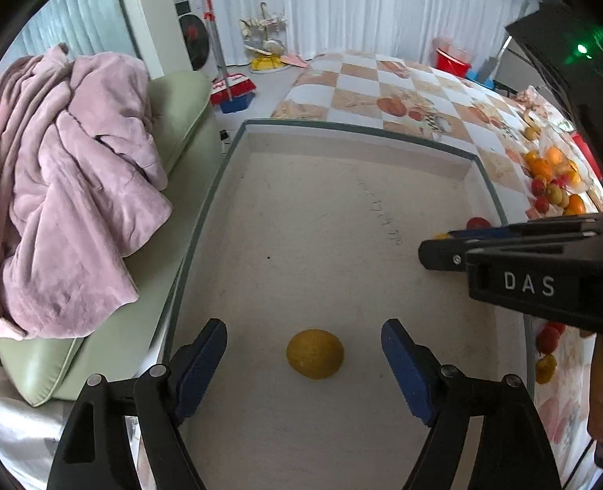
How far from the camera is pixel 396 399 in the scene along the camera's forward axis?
0.108 metres

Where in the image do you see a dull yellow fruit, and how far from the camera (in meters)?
(315, 354), 0.104 meters

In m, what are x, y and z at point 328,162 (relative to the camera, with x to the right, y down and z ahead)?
(0.023, -0.070, 0.196)

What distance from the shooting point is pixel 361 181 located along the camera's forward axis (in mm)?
184

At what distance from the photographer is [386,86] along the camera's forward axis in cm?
29.9

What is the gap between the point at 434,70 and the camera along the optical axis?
0.367 metres

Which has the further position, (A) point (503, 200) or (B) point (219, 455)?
(A) point (503, 200)

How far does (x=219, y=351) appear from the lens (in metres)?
0.096

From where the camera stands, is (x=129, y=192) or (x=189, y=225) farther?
(x=189, y=225)

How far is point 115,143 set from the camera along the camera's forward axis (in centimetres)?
27.5

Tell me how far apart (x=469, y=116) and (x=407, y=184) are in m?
0.241

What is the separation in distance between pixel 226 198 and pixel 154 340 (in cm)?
69.1

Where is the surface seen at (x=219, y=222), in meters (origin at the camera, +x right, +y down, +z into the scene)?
(-0.054, -0.015, 0.154)

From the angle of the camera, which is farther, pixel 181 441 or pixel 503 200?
pixel 503 200

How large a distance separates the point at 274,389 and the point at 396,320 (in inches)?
2.90

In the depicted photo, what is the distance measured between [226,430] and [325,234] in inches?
5.39

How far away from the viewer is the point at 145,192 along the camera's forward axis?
33.0 cm

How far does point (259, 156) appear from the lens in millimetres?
201
